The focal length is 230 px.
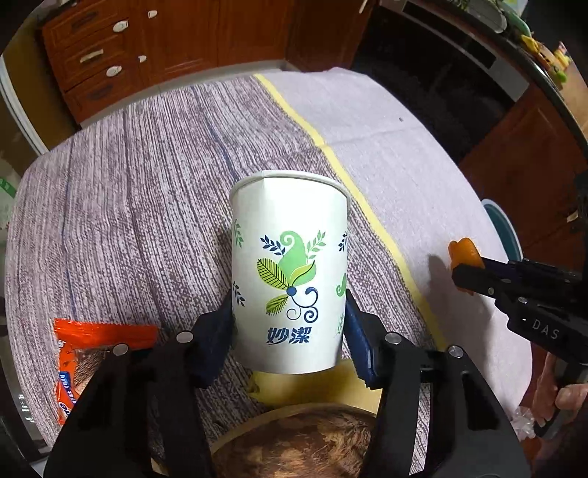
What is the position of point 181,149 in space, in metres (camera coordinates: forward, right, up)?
(0.172, -0.093, 0.078)

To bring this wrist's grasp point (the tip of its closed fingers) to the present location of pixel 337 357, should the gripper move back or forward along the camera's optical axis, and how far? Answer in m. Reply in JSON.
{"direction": "back", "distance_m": 0.038}

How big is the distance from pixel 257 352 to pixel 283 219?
0.056 m

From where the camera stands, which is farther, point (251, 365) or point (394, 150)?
point (394, 150)

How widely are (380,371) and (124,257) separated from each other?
16.7 centimetres

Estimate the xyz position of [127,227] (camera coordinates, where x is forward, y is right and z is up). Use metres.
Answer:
(0.139, -0.121, 0.009)

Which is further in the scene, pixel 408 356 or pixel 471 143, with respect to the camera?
pixel 471 143

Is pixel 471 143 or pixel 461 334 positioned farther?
pixel 471 143

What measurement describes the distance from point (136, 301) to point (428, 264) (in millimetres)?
232

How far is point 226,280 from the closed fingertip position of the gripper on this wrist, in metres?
0.041

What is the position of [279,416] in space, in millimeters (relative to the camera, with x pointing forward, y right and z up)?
(84, -4, -86)

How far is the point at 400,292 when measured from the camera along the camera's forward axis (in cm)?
15.8

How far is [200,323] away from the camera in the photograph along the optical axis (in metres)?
0.085

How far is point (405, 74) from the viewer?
567mm

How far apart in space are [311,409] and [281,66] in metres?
1.565

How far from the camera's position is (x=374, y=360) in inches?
2.70

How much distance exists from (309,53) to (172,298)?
1.278 meters

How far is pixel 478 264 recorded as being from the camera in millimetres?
132

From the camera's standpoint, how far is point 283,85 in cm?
23.7

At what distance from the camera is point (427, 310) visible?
15.5 cm

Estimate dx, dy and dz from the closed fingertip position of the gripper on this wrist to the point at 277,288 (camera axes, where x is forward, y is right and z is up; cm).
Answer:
(-4.5, -0.4, 1.6)

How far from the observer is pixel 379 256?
166 millimetres

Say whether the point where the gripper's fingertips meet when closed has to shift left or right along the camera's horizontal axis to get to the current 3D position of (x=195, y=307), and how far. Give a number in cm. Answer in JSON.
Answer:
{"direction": "left", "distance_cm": 5.8}

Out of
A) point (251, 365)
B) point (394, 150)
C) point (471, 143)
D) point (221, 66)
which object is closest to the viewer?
point (251, 365)

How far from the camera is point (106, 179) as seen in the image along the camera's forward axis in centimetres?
15.0

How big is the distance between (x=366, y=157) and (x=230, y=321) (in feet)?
0.638

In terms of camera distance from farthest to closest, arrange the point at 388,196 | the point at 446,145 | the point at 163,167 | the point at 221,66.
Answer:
the point at 221,66 > the point at 446,145 > the point at 388,196 > the point at 163,167
